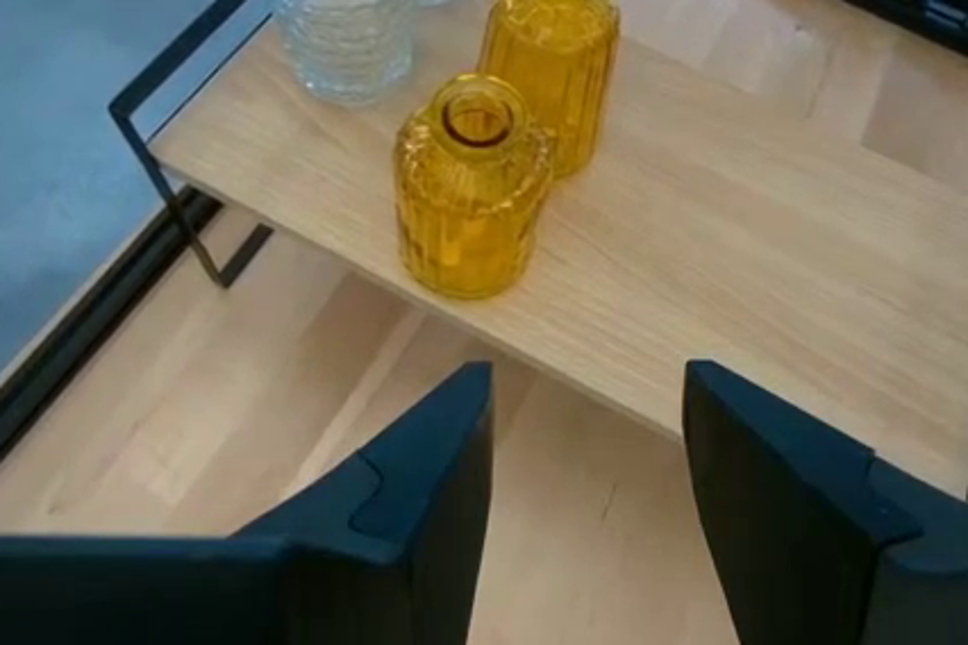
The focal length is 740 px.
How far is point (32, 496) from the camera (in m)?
0.406
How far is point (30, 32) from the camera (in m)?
1.553
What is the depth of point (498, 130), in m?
0.264
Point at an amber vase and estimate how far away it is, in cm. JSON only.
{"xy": [548, 51], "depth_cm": 29.5}
